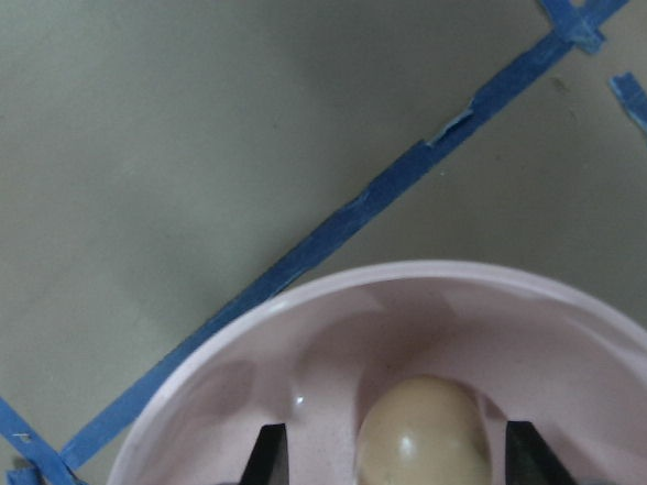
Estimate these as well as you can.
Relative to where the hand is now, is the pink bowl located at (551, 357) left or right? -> Right, as far as I can tell.
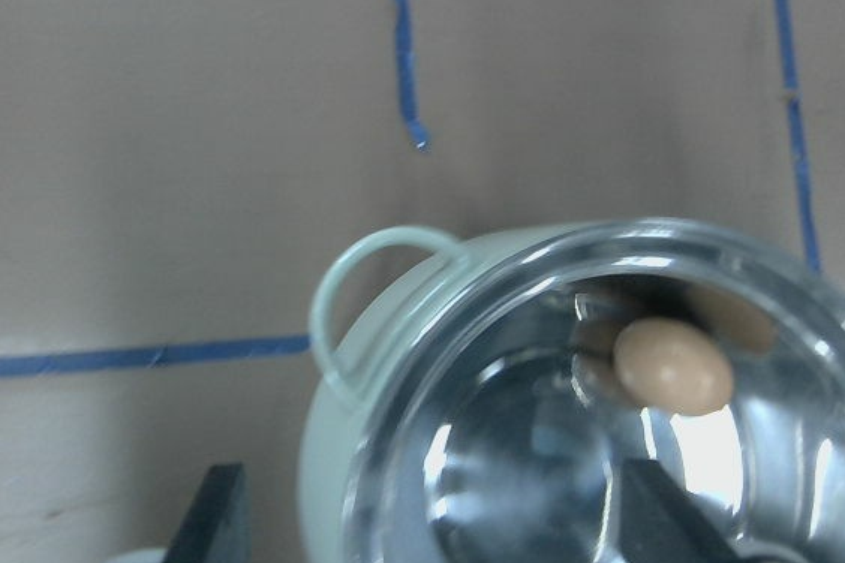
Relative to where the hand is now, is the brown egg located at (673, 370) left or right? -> Right, as far as I can tell.
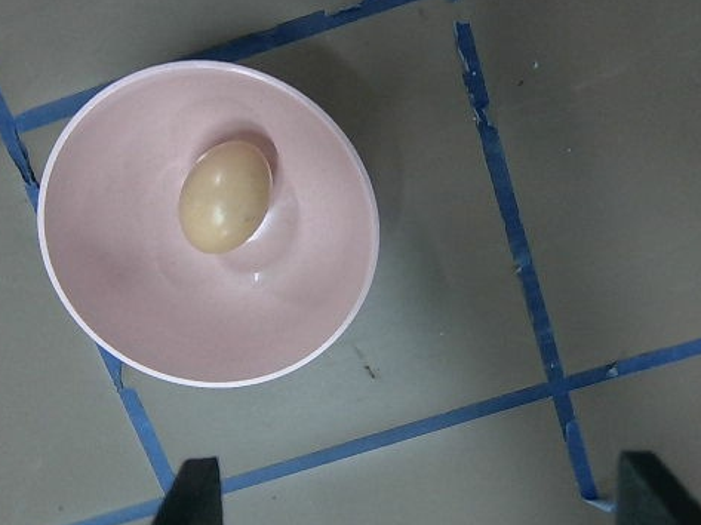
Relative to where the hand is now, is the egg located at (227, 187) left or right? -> Left, as far as I can tell.
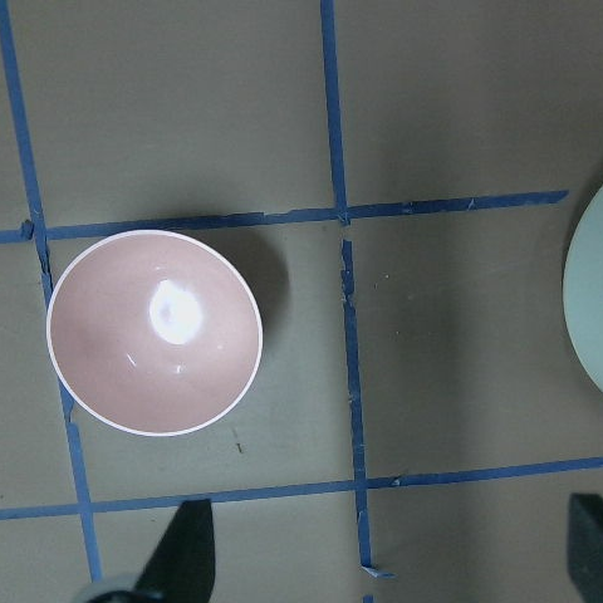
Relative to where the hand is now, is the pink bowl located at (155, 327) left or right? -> Left, as far as I can tell.
